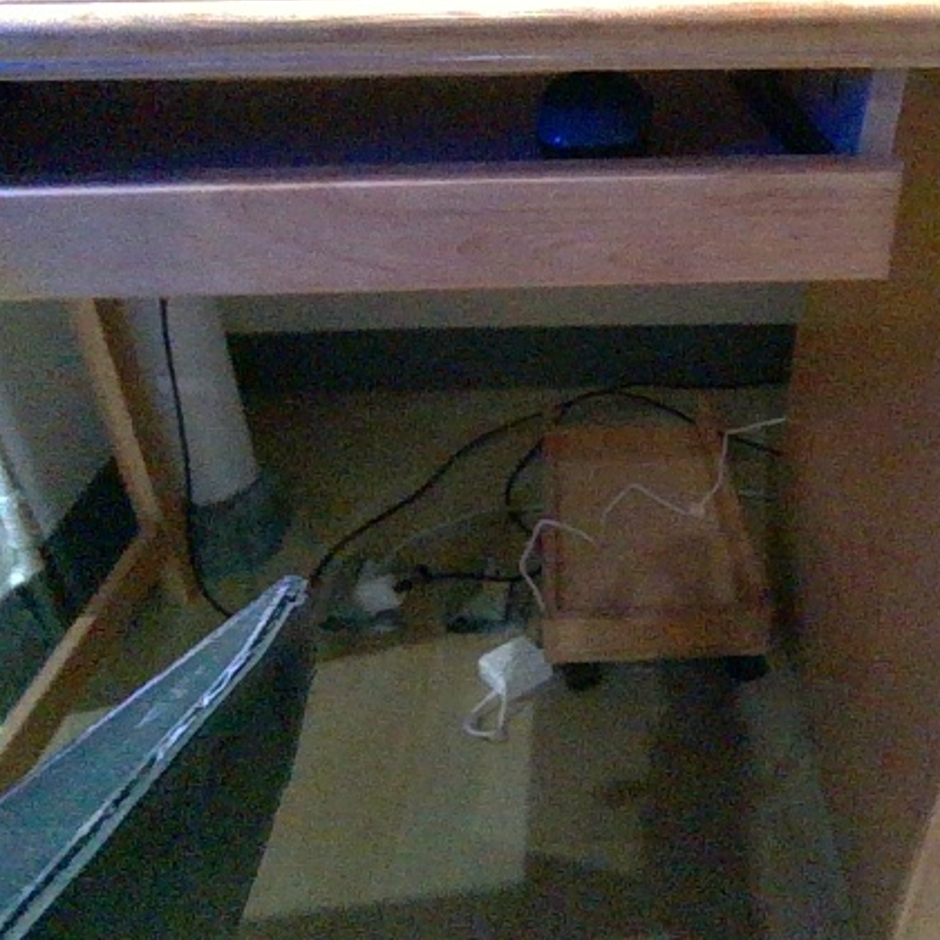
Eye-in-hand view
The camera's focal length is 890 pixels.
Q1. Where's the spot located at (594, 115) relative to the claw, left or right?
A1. left

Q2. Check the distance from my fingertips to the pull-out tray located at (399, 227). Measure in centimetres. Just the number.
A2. 27.4

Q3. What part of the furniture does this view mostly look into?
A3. The space under a desk

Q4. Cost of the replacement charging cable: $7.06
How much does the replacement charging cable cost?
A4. $7.06

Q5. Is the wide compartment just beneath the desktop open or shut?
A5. Open

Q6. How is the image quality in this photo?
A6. The photo is dim and grainy, with soft detail.

